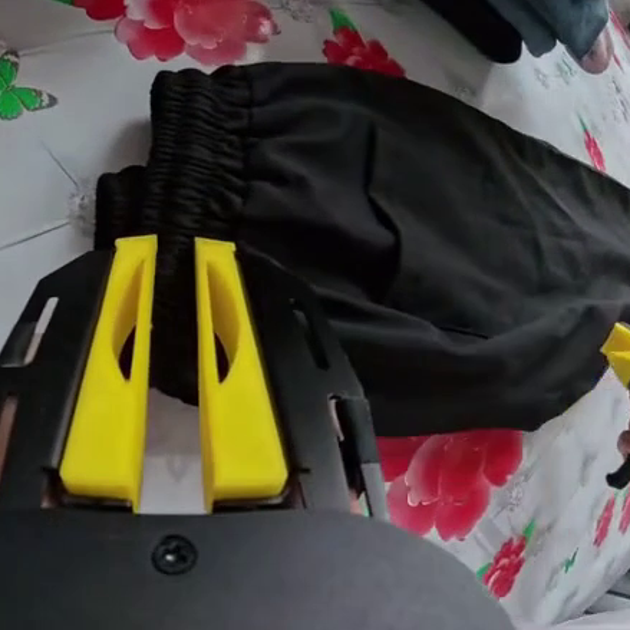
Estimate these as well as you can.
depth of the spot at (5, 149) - 17.2 cm.
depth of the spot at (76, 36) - 19.4 cm.
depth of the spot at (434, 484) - 33.1 cm.
